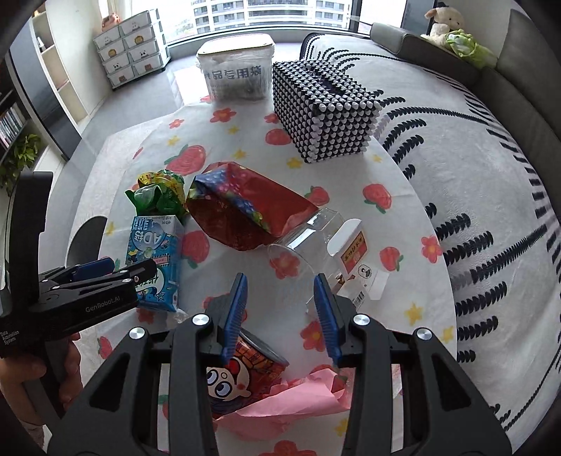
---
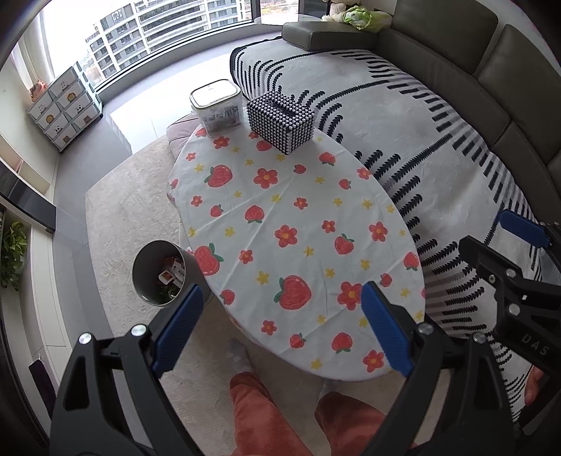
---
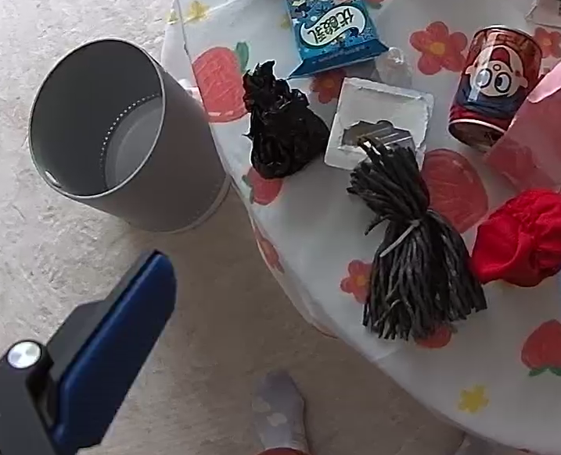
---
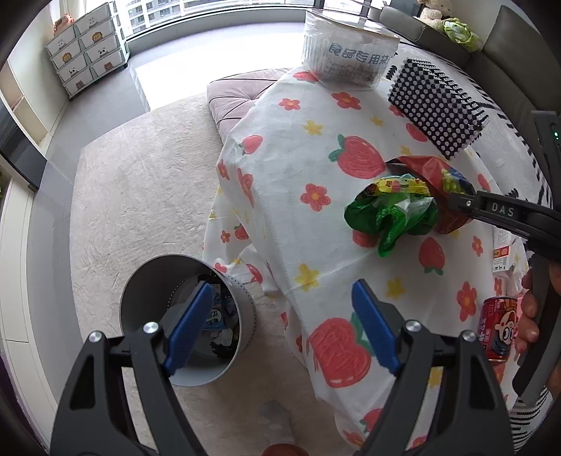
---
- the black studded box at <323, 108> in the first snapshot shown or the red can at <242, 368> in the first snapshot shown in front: the red can
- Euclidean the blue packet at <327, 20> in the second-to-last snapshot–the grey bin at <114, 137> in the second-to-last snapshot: 573 millimetres
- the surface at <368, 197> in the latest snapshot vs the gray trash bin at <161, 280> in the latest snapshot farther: the gray trash bin at <161, 280> in the latest snapshot
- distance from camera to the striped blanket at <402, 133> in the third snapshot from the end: 614 millimetres
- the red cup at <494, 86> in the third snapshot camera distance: 323 millimetres
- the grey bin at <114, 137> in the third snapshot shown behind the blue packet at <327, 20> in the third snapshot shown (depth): 459 millimetres
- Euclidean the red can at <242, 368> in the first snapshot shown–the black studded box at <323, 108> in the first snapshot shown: 289 millimetres
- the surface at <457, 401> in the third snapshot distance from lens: 364 millimetres
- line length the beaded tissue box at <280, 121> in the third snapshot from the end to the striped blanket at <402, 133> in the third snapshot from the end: 437 millimetres
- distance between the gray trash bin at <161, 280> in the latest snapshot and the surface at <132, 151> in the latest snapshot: 685 millimetres
